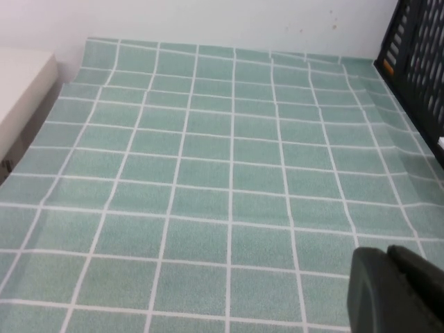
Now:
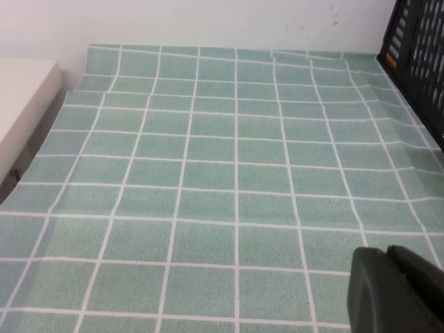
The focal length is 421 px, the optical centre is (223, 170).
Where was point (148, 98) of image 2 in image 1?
[144, 93]
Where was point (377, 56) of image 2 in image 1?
[374, 62]
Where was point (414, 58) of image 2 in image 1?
[411, 65]
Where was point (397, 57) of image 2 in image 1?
[394, 63]
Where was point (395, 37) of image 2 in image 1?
[393, 43]
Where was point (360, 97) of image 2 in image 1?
[356, 101]
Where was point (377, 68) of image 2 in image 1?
[374, 73]
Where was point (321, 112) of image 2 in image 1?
[317, 115]
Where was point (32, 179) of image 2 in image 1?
[25, 170]
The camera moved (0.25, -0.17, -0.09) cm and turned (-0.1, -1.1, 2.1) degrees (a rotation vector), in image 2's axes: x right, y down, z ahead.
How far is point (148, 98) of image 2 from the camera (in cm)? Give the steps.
Match in image 1: (144, 93)
Lens distortion: small
With the camera's turn undone = (144, 93) rotated by (0.1, 1.1, -2.1) degrees = (150, 95)
Disparity in y = 95 − 98 = -3 px, too small to triangulate
Estimated depth ≈ 49.8 cm
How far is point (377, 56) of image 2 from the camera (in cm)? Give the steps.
Match in image 1: (374, 62)
Lens distortion: small
With the camera's turn undone = (374, 62) rotated by (0.1, 1.1, -2.1) degrees = (379, 55)
Disparity in x = 379 − 377 = 2 px, too small to triangulate
Estimated depth ≈ 60.3 cm
